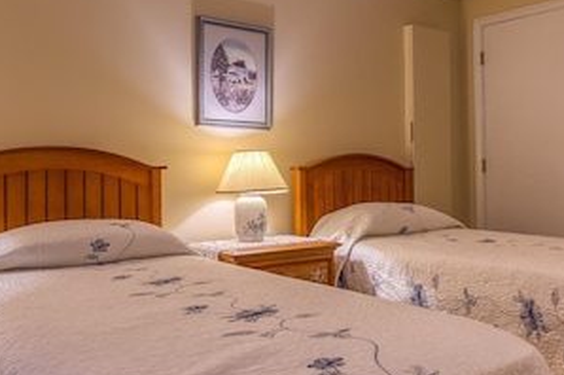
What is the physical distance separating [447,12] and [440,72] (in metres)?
0.48

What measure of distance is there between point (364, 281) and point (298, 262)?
1.24ft

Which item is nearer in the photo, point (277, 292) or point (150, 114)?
point (277, 292)

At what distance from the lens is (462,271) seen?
2.42m

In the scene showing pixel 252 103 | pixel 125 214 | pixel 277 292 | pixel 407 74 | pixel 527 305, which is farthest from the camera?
pixel 407 74

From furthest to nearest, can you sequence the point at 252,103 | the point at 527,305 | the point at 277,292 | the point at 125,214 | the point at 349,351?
1. the point at 252,103
2. the point at 125,214
3. the point at 527,305
4. the point at 277,292
5. the point at 349,351

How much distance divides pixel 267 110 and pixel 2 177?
4.60ft

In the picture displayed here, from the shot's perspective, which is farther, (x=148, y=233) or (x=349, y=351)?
(x=148, y=233)

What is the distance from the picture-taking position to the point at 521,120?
386 cm

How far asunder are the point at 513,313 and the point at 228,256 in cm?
113

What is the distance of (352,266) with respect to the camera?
289cm

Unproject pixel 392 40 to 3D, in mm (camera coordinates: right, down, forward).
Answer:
(708, -949, 3777)

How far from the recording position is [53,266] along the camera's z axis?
6.48 feet

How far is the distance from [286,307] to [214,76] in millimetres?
1737

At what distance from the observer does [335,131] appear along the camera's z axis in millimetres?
3494

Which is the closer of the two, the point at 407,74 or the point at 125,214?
the point at 125,214

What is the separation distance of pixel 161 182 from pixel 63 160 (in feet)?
1.61

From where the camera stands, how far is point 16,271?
1901 millimetres

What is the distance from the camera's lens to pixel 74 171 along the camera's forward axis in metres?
2.48

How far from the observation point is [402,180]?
379 cm

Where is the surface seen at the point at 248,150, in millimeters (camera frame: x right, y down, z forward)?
(-181, -199, 3111)

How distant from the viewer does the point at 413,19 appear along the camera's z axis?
3906 millimetres

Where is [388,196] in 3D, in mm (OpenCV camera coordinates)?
(661, 49, 3694)
